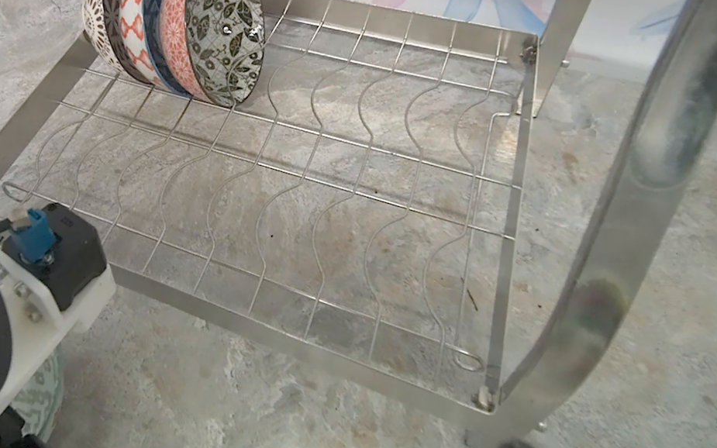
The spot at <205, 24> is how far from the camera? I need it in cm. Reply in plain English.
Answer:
From the viewpoint of this photo, the spot at <205, 24> is 43.3 cm away.
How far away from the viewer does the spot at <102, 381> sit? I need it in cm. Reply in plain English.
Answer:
From the lens, the spot at <102, 381> is about 33.1 cm away.
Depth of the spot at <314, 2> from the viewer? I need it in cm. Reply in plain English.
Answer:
Measured from the camera, the spot at <314, 2> is 45.0 cm away.
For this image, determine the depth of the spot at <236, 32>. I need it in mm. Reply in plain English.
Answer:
The spot at <236, 32> is at a depth of 444 mm.
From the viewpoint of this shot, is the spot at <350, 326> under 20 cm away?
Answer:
nope
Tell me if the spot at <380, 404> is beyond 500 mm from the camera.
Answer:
nope
